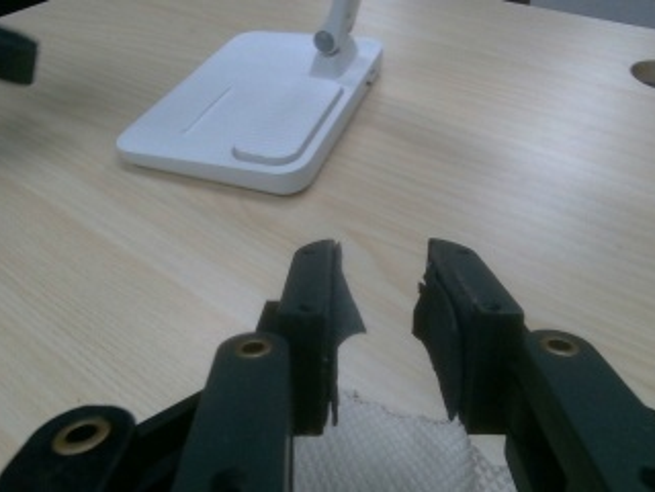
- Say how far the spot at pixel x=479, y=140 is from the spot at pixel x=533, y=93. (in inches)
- Roughly 2.9 inches.
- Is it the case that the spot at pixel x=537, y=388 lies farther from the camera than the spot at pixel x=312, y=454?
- Nope.
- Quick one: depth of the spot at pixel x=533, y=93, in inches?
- Roughly 11.9 inches.
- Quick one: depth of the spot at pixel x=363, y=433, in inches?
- Roughly 6.0 inches.
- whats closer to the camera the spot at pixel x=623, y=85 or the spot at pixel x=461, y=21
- The spot at pixel x=623, y=85.
